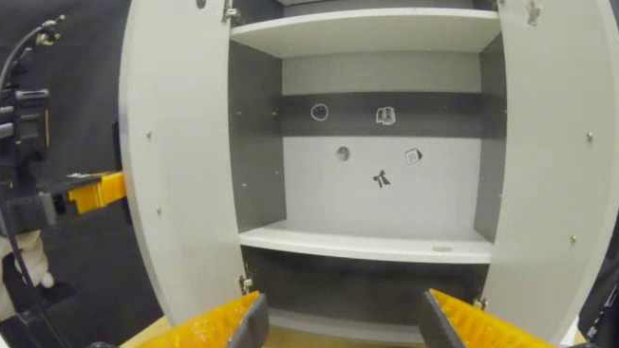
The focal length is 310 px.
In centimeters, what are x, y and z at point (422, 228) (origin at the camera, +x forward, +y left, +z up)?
(77.0, -30.2, -16.9)

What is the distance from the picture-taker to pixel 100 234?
0.931m

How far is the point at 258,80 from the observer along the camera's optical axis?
0.656 metres

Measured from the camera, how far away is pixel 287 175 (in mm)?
856

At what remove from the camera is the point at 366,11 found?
0.400 metres

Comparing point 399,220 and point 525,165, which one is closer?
point 525,165

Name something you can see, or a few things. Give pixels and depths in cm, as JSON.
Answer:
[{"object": "grey shoe cabinet", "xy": [378, 32], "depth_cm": 50.0}]

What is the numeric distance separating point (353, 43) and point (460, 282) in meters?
0.650

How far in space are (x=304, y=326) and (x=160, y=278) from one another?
16.26 inches

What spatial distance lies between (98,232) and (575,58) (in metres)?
1.328

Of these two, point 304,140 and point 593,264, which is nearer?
point 593,264

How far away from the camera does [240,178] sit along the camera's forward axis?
612 mm

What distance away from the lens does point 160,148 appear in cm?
36.9

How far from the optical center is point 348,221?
0.833 m

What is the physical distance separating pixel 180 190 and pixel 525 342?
43.5 cm

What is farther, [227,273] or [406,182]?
[406,182]

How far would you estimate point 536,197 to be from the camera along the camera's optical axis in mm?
277

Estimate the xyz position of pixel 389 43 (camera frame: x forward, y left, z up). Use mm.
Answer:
(583, -165, 321)
